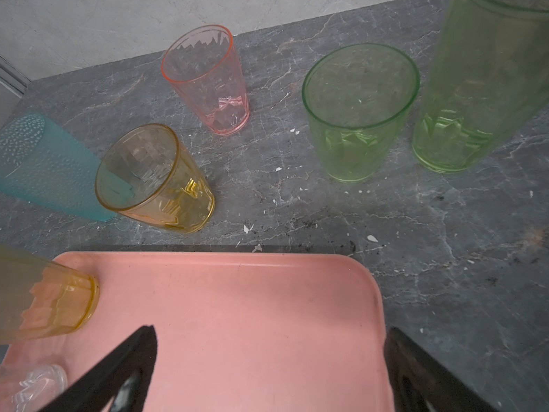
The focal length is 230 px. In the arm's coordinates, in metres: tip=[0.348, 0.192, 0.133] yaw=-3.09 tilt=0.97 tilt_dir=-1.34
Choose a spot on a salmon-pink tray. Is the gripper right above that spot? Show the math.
Salmon-pink tray: pixel (271, 327)
Spot straight below the gripper: (302, 334)
Gap right in the image: about -0.028 m
Gap up in the image: about 0.005 m
Image right, in the arm's axes = (cos(yaw), sin(yaw)) = (cos(-3.09), sin(-3.09)) = (-0.999, -0.052)
Image up, in the arm's axes = (-sin(yaw), cos(yaw)) = (0.052, -0.999)
Move = gap right * image right + gap up * image up = -0.028 * (-0.999, -0.052) + 0.005 * (0.052, -0.999) = (0.028, -0.004) m
Goal = tip + move = (0.348, 0.192) + (0.028, -0.004) = (0.376, 0.188) m
Length of the move = sqrt(0.028^2 + (-0.004)^2) = 0.028 m
Lined up (within 0.02 m)? 0.028 >= 0.02, so no
